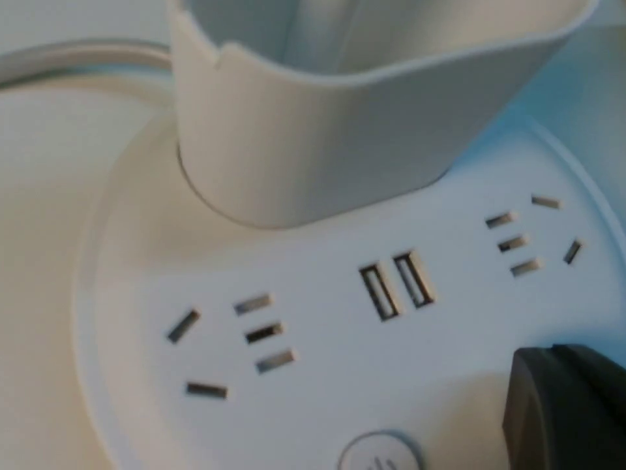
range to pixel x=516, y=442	110 millimeters
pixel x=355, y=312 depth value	125 millimeters
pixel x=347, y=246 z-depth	130 millimeters
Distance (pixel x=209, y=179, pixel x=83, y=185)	41 millimeters
